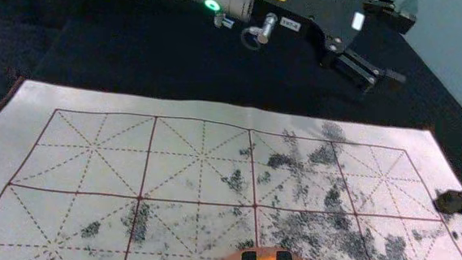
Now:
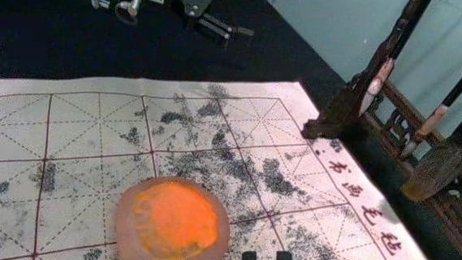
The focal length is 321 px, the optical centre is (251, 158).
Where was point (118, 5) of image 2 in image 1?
[247, 30]
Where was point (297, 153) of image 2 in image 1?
[428, 233]
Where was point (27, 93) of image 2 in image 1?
[133, 112]
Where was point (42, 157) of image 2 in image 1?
[137, 194]
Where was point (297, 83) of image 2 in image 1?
[428, 132]
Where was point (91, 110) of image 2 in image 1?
[194, 141]
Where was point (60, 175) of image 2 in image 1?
[152, 221]
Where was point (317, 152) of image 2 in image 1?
[455, 235]
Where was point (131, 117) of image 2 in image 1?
[235, 156]
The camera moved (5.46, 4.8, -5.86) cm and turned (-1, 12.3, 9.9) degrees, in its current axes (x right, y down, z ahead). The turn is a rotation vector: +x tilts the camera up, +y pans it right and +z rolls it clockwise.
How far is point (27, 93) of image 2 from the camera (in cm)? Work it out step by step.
Same point in image 1: (133, 112)
Lens distortion: small
Corrected for the turn = (133, 112) rotated by (1, -12.3, -9.9) degrees = (39, 131)
Shift in y = 131 - 93 = 38 px
Pixels from centre = 131 - 158 = -27 px
Depth = (focal length * move down - pixels from centre * move ahead) / shift = (321 * 4.8 - (-27) * (-5.86)) / 38 = (1540.8 - 158.22) / 38 = 1382.58 / 38 = 36.4 cm
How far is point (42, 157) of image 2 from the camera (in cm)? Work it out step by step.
Same point in image 1: (137, 194)
Lens distortion: small
Corrected for the turn = (137, 194) rotated by (1, -12.3, -9.9) degrees = (61, 219)
Shift in y = 219 - 157 = 62 px
Pixels from centre = 219 - 158 = 61 px
Depth = (focal length * move down - pixels from centre * move ahead) / shift = (321 * 4.8 - 61 * (-5.86)) / 62 = (1540.8 - (-357.46)) / 62 = 1898.26 / 62 = 30.6 cm
